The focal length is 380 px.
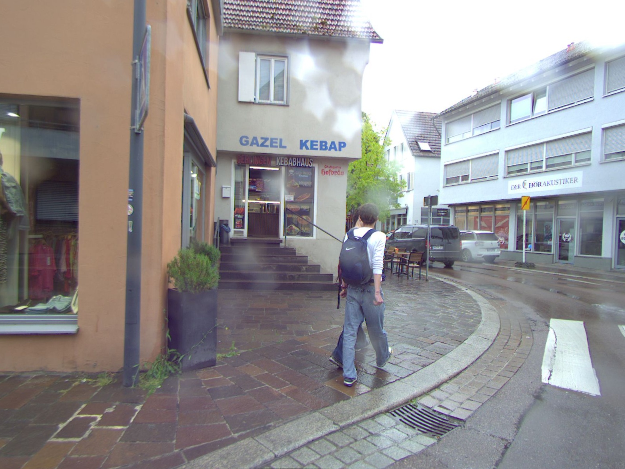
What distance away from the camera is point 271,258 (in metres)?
9.70

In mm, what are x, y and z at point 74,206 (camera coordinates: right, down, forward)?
(-2334, -261, 3644)

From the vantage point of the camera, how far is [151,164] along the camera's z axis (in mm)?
3787

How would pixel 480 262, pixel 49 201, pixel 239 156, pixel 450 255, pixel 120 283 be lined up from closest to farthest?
pixel 120 283
pixel 49 201
pixel 239 156
pixel 450 255
pixel 480 262

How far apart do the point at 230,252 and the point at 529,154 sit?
17.7 m

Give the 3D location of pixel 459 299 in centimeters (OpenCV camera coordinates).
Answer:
(321, 138, 865)

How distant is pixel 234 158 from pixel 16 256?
7.02 metres

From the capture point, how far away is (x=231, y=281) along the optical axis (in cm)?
878

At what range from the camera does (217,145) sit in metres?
10.5

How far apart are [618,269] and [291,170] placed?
580 inches

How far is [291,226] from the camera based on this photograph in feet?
37.2

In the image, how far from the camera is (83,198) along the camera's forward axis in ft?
12.1

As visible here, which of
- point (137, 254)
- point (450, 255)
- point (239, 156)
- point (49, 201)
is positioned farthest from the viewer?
point (450, 255)

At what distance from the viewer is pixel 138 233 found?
380cm

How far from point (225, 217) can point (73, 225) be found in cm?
713

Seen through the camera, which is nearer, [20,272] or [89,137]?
[89,137]

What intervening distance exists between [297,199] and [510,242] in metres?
16.2

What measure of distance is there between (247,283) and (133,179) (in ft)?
18.3

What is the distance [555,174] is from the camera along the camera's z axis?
62.6 ft

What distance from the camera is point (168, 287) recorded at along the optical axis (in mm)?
4034

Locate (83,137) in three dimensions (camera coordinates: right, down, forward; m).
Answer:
(-2.25, -0.91, 3.65)

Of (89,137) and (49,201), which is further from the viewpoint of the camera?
(49,201)

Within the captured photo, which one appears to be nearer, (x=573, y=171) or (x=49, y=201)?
(x=49, y=201)
